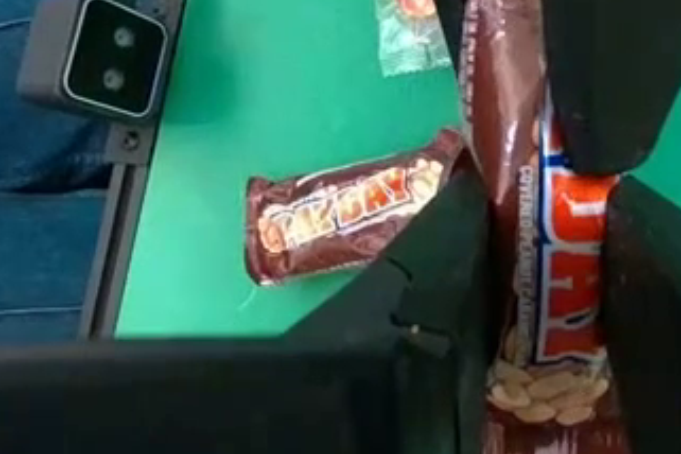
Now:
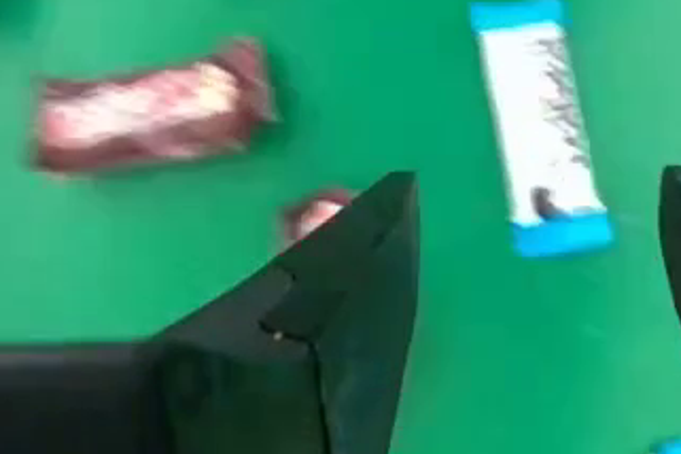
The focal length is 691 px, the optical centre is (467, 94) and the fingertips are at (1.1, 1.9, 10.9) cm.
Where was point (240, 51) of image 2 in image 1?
[455, 143]
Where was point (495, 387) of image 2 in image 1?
out of view
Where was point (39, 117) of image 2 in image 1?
[250, 220]
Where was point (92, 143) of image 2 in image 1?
[303, 247]
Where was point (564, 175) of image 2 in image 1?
out of view
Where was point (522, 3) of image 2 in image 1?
out of view
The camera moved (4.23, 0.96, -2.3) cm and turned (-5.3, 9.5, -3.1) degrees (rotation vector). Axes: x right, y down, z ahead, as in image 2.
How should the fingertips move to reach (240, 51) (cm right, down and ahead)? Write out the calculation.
Same point in image 1: (455, 143)
Lens distortion: small
Without the rotation = (455, 143) rotated by (5.3, -9.5, 3.1) degrees = (338, 75)
Shift in x = 338 - 240 = 98 px
Pixels from centre = 338 - 467 = -129 px
Depth = (focal length * move right - pixels from centre * move ahead) / shift = (691 * 4.23 - (-129) * (-2.3)) / 98 = (2922.93 - 296.7) / 98 = 2626.23 / 98 = 26.8 cm
Right of the camera = (x - centre x) * depth / focal length = (240 - 467) * 26.8 / 691 = -8.8 cm
Down from the camera = (y - centre y) * depth / focal length = (51 - 94) * 26.8 / 691 = -1.7 cm
From the fingertips = (right, down, depth) - fingertips = (-8.8, -1.7, 26.8) - (1.1, 1.9, 10.9) = (-9.9, -3.6, 15.9) cm
Is that point where the fingertips would close? no
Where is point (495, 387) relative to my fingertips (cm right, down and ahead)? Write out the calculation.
Same point in image 1: out of view, so can't triangulate
Depth by eye ~ 25.1 cm
Right of the camera = (x - centre x) * depth / focal length = (495 - 467) * 25.1 / 691 = 1.0 cm
Down from the camera = (y - centre y) * depth / focal length = (387 - 94) * 25.1 / 691 = 10.6 cm
From the fingertips = (right, down, depth) - fingertips = (1.0, 10.6, 25.1) - (1.1, 1.9, 10.9) = (-0.1, 8.7, 14.2) cm
Is that point where the fingertips would close? no
